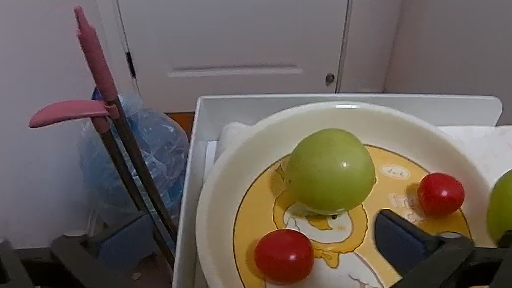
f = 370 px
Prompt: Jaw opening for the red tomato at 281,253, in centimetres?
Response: I'd estimate 3.3 cm.

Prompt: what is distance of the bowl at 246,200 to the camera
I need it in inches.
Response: Somewhere near 9.5 in.

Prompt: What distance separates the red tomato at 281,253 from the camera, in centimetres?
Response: Depth: 18.9 cm.

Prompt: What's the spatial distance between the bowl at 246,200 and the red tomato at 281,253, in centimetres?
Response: Estimated: 5.9 cm.

